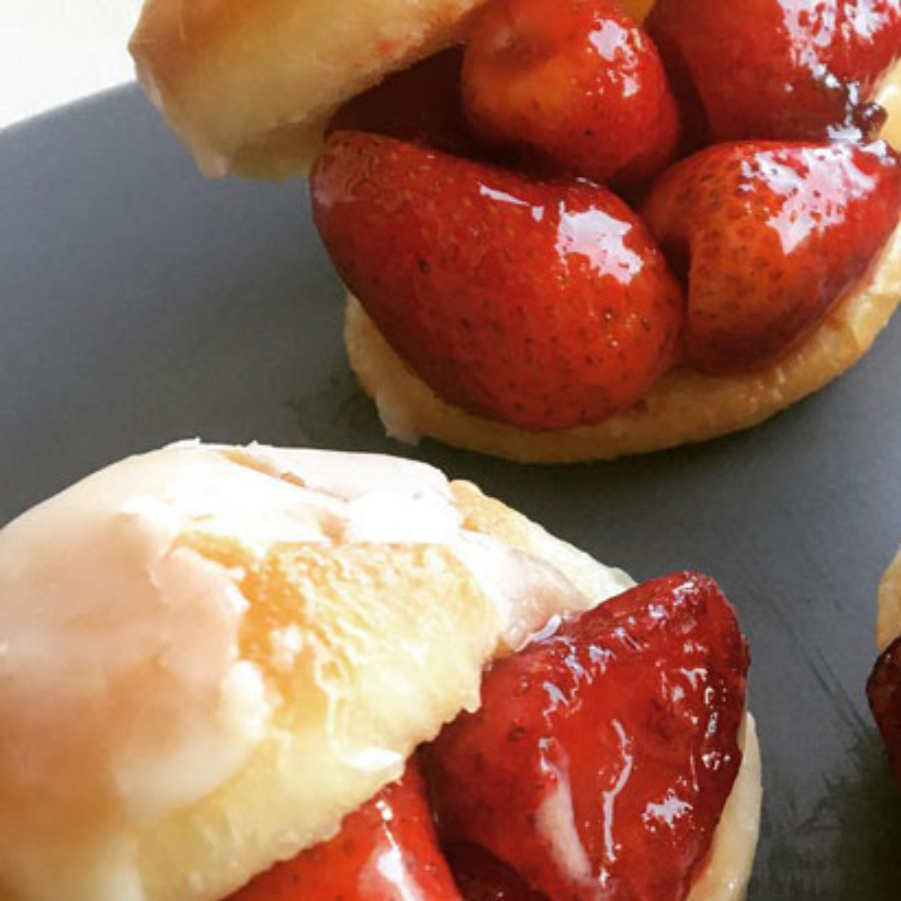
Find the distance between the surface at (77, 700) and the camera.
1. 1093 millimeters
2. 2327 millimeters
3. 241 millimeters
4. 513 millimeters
3. 241 millimeters
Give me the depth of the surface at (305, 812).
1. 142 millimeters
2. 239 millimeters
2. 239 millimeters
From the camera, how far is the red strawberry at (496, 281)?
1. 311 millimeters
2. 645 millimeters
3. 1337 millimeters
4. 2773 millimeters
1. 311 millimeters
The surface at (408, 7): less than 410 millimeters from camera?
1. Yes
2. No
1. Yes
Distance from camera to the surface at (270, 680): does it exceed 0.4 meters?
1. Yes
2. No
2. No
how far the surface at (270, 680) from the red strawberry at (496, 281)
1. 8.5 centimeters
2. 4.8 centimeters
1. 8.5 centimeters
